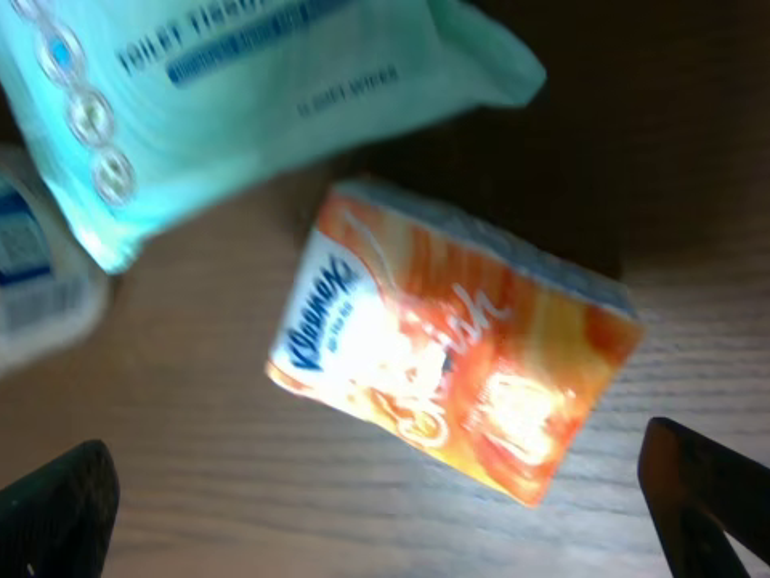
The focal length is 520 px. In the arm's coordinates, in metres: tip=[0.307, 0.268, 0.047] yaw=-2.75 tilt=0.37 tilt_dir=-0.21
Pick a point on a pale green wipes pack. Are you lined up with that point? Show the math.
Pale green wipes pack: at (180, 97)
Where the gripper would land: (401, 414)
Offset right in the picture ≈ -0.051 m
Offset up in the picture ≈ 0.071 m
Picture right, in the arm's axes = (cos(yaw), sin(yaw)) = (cos(-2.75), sin(-2.75)) = (-0.924, -0.382)
Picture up, in the arm's axes = (-sin(yaw), cos(yaw)) = (0.382, -0.924)
Move = offset right × picture right + offset up × picture up = -0.051 × (-0.924, -0.382) + 0.071 × (0.382, -0.924) = (0.074, -0.046) m
New position = tip + move = (0.307, 0.268) + (0.074, -0.046) = (0.381, 0.222) m
Distance to move = √(0.074² + (-0.046)²) = 0.087 m
Lined up (within 0.02 m)? 0.087 ≥ 0.02, so no
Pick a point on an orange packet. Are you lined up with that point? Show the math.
Orange packet: at (454, 336)
Where the gripper would land: (401, 414)
Offset right in the picture ≈ 0.012 m
Offset up in the picture ≈ 0.020 m
Picture right, in the arm's axes = (cos(yaw), sin(yaw)) = (cos(-2.75), sin(-2.75)) = (-0.924, -0.382)
Picture up, in the arm's axes = (-sin(yaw), cos(yaw)) = (0.382, -0.924)
Move = offset right × picture right + offset up × picture up = 0.012 × (-0.924, -0.382) + 0.020 × (0.382, -0.924) = (-0.003, -0.023) m
New position = tip + move = (0.307, 0.268) + (-0.003, -0.023) = (0.304, 0.245) m
Distance to move = √((-0.003)² + (-0.023)²) = 0.023 m
Lined up (within 0.02 m)? 0.023 ≥ 0.02, so no
